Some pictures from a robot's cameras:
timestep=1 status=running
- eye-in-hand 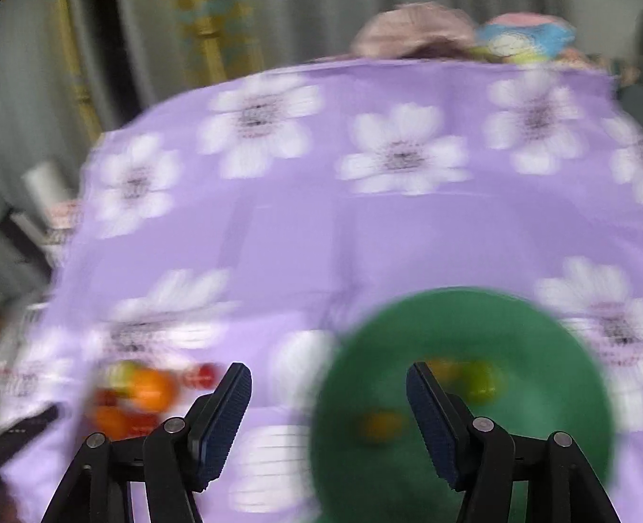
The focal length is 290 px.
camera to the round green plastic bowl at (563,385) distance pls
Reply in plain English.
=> I'd say 14.8 centimeters.
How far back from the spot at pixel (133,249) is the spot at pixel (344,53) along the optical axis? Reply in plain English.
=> 32.2 centimeters farther.
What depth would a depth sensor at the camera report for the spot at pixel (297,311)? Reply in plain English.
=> Roughly 27.4 centimeters.
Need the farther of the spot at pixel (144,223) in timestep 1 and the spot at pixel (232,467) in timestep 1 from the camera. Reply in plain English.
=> The spot at pixel (144,223) in timestep 1 sits farther back.
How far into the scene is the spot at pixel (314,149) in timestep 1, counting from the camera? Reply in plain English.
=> Close to 53.4 centimeters.
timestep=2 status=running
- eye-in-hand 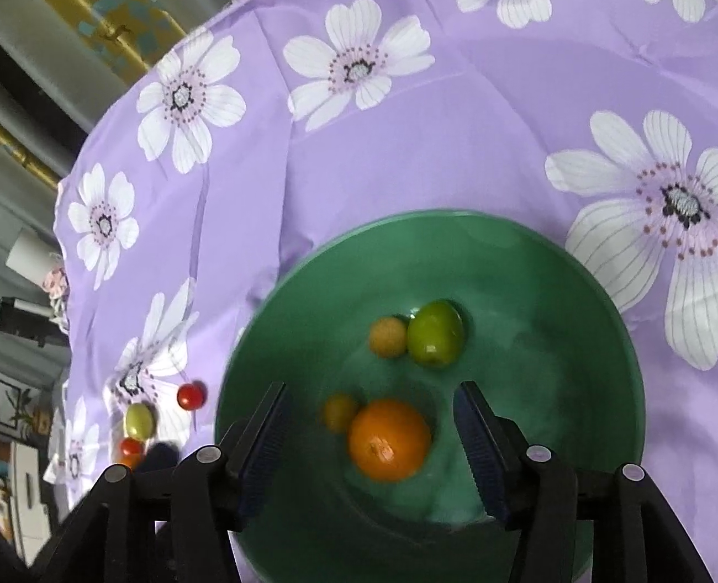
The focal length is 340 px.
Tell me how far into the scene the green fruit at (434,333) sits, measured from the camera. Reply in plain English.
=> The depth is 18.6 centimeters.
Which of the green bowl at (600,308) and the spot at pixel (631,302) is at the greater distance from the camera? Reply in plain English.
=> It would be the spot at pixel (631,302).
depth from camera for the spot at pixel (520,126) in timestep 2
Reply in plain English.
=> Roughly 26.1 centimeters.
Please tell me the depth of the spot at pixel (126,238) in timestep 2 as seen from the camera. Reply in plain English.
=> Roughly 56.0 centimeters.
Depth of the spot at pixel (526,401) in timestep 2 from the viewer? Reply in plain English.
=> Approximately 16.4 centimeters.
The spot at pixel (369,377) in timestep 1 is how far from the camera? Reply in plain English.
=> It's 21.9 centimeters away.
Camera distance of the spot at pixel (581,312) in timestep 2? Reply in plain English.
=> Close to 12.5 centimeters.
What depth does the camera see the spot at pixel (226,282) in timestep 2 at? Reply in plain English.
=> About 33.2 centimeters.
